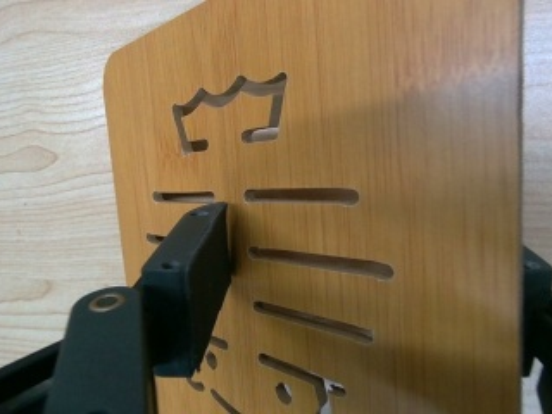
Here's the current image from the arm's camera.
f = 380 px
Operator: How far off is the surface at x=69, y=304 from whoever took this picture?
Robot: Its depth is about 174 mm.
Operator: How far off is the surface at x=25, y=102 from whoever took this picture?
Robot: Its depth is about 167 mm.
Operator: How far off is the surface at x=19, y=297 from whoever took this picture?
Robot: Its depth is about 184 mm.
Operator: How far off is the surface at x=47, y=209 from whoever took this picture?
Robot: Its depth is about 171 mm.
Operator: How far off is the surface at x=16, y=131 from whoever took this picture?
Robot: Its depth is about 171 mm.
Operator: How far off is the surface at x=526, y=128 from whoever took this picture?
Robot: Its depth is about 105 mm.
